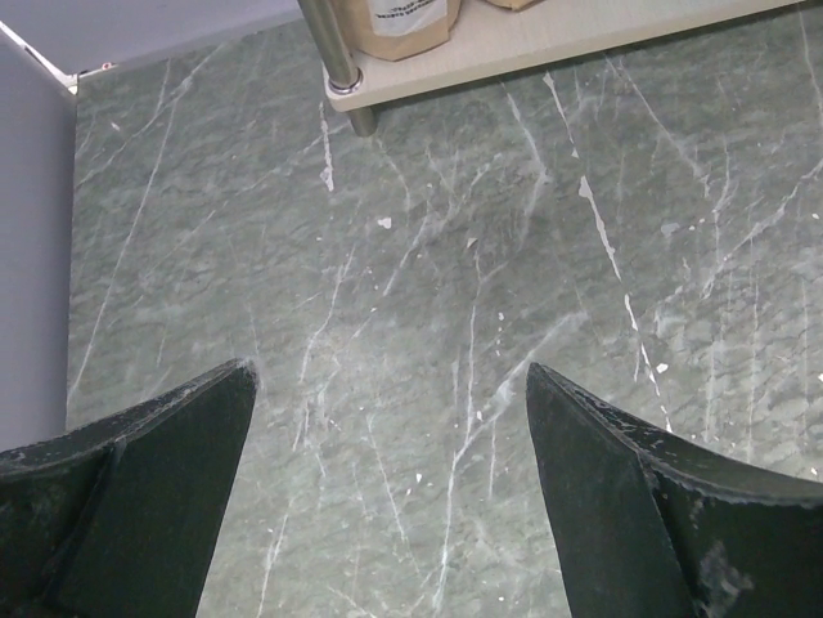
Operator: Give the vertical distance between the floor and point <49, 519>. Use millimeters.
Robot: 342
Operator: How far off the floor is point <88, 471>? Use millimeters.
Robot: 335
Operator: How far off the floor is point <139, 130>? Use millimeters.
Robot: 0
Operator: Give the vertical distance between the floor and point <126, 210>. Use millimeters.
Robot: 0
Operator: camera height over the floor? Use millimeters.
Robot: 407
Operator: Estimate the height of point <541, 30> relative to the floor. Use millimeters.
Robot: 65
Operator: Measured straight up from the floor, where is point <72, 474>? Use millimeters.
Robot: 339
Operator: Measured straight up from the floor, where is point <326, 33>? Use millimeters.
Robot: 122
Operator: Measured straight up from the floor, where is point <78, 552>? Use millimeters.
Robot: 334
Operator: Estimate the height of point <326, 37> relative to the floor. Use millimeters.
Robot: 119
